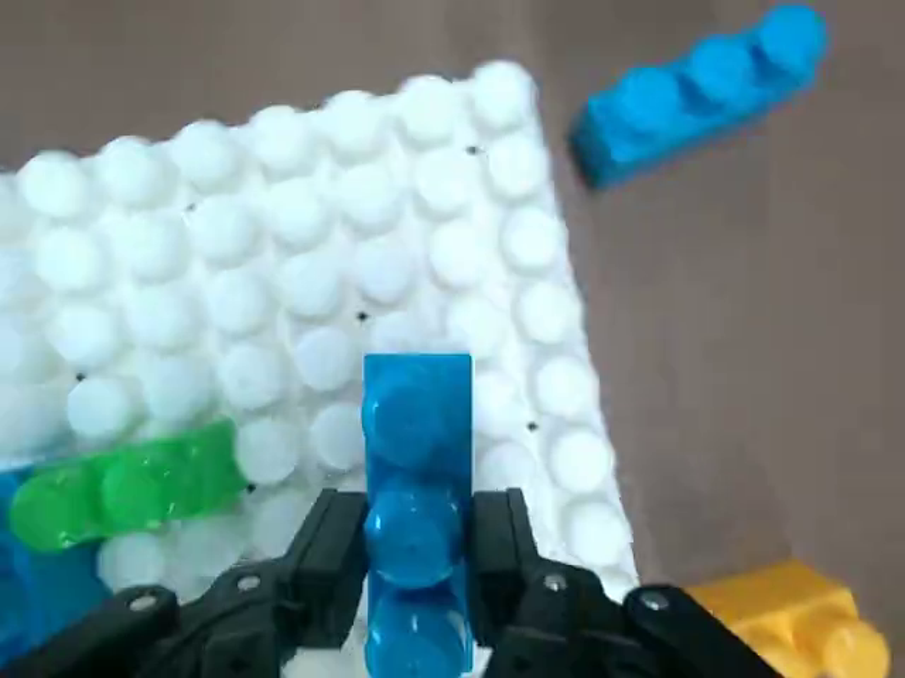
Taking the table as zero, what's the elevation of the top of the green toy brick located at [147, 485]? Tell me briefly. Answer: Its top is 7.3 centimeters up.
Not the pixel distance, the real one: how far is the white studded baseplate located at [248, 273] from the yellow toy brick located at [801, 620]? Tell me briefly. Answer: About 27.1 centimeters, straight-line.
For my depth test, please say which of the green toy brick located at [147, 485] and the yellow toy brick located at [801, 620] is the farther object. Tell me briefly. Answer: I think the yellow toy brick.
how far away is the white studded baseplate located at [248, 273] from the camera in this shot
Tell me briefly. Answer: 22.5 centimeters.
